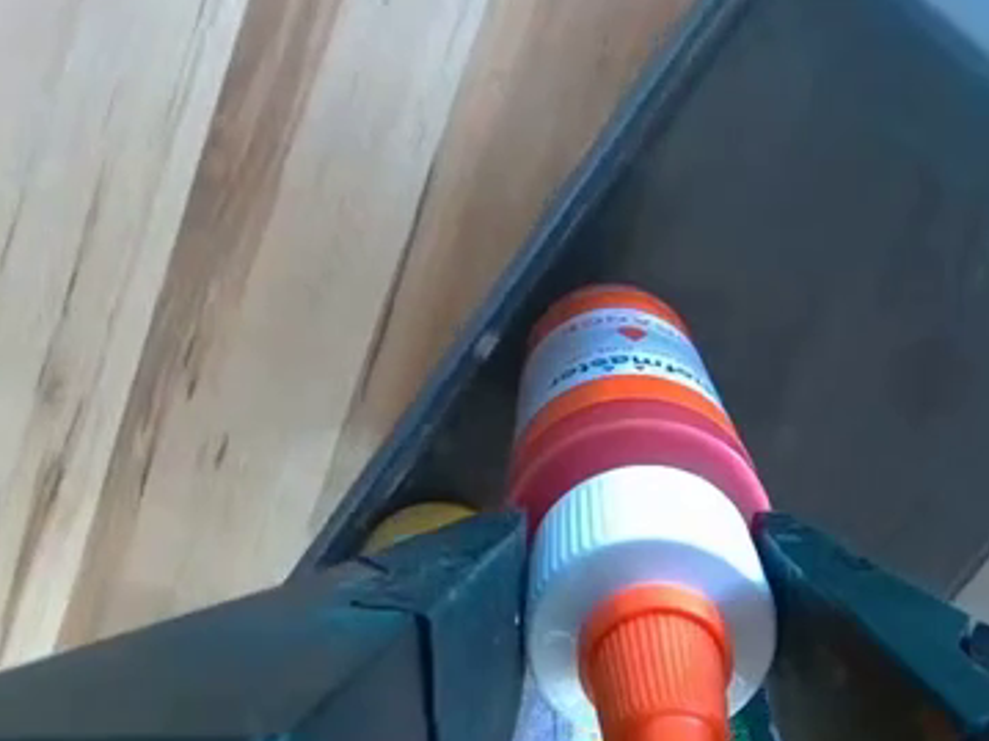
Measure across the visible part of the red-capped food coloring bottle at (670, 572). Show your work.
Real size ≈ 2.4 cm
Edge pixels: (529, 580), (763, 567)
Size in the image = √((763 − 529)² + (580 − 567)²) = 234 px
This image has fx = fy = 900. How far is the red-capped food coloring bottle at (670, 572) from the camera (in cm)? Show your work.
Distance = focal length × real size ÷ size in the image = 900 × 2.4 ÷ 234 = 9.2 cm
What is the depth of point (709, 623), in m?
0.09
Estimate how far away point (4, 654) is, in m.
0.20
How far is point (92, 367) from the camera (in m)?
0.19
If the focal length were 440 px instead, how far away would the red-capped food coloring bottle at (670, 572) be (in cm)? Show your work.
Distance = focal length × real size ÷ size in the image = 440 × 2.4 ÷ 234 = 4.5 cm
